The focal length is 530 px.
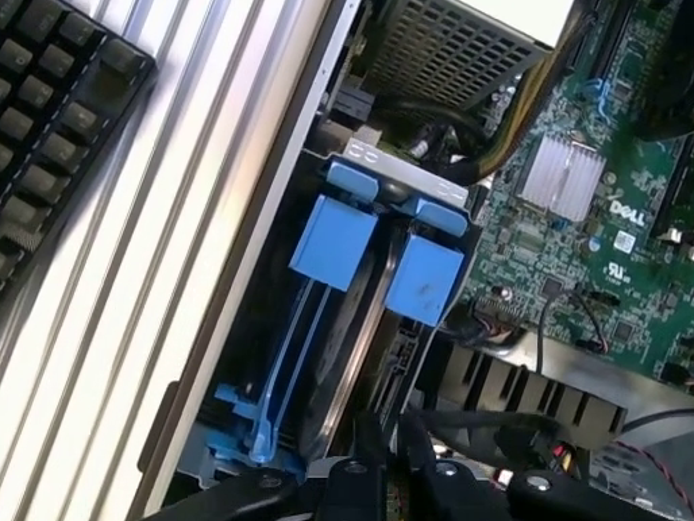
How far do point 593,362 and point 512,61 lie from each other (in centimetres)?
24.0

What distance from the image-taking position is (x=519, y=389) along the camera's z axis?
0.253 meters

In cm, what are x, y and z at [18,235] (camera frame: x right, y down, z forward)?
(-17.6, -1.3, 28.3)

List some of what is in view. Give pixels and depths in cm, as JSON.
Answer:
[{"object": "black keyboard", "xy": [11, 141], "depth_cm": 27.5}, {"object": "disk", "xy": [363, 336], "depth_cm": 18.5}]

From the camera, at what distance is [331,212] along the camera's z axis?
17.4 cm

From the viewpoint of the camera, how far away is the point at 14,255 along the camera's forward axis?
27.9cm

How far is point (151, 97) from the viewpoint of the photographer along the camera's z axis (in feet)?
1.035

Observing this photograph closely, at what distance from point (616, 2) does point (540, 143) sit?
0.349ft

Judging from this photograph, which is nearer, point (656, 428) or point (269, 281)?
point (269, 281)

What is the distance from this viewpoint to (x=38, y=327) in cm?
31.4

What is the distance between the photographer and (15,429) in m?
0.316

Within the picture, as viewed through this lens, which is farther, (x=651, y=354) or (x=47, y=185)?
(x=651, y=354)

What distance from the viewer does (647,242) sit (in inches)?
13.48

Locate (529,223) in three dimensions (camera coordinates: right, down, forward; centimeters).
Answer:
(11.4, -2.3, 33.0)

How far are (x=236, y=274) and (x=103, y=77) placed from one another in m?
0.191

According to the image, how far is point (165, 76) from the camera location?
1.038 ft

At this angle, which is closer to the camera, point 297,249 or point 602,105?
point 297,249
